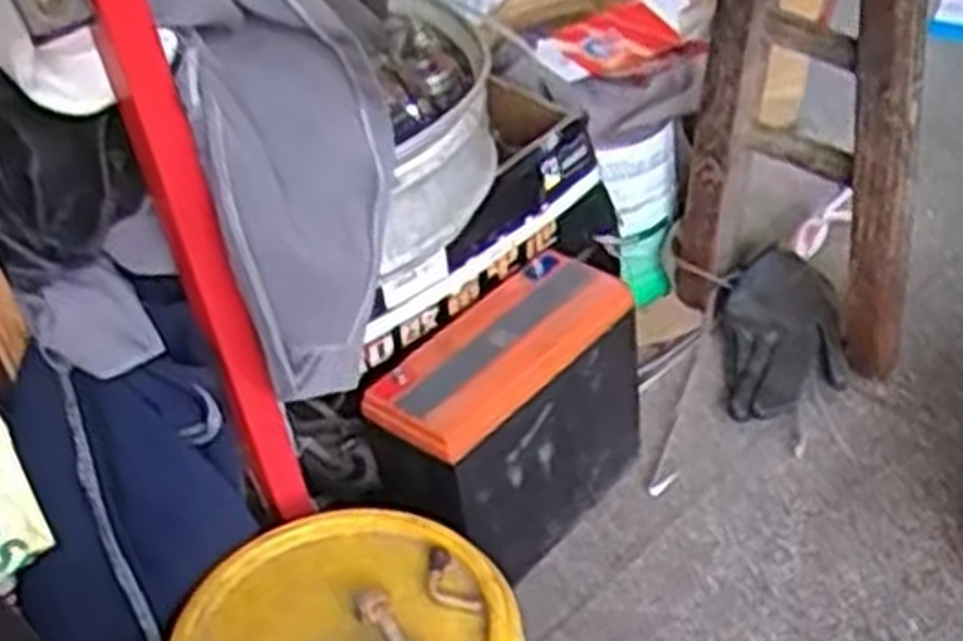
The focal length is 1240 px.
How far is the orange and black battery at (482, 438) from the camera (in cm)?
83.1
